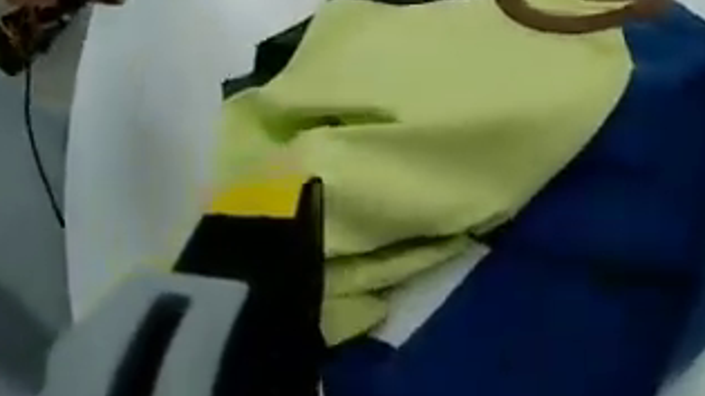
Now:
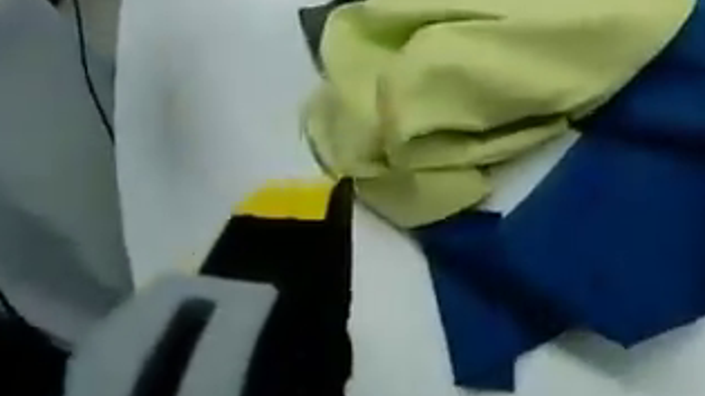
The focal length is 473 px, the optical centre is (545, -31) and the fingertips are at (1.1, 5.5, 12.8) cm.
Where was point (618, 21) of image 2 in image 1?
[541, 102]
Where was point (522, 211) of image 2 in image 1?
[416, 343]
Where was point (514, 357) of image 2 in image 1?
out of view
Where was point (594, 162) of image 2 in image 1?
[501, 285]
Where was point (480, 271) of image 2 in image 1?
out of view
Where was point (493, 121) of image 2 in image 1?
[380, 242]
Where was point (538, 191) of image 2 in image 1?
[435, 319]
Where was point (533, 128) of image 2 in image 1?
[429, 248]
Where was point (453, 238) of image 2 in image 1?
[344, 370]
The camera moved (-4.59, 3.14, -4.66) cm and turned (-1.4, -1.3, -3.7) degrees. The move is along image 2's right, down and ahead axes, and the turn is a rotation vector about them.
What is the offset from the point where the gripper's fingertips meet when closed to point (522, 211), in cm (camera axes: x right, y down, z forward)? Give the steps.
Match in image 1: (416, 343)
Lens distortion: too large to triangulate
Depth ≈ 18.6 cm
Right of the camera ≈ -1.0 cm
Down from the camera ≈ 10.5 cm
From the fingertips = (right, down, depth) − fingertips = (-1.0, 10.5, 18.6) − (1.1, 5.5, 12.8) = (-2.1, 5.0, 5.8) cm
Between the fingers? no
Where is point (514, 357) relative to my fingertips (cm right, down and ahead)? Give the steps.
Match in image 1: out of view, so can't triangulate
Depth ≈ 13.3 cm
Right of the camera ≈ -1.1 cm
Down from the camera ≈ 14.6 cm
From the fingertips = (right, down, depth) − fingertips = (-1.1, 14.6, 13.3) − (1.1, 5.5, 12.8) = (-2.2, 9.1, 0.5) cm
Between the fingers? no
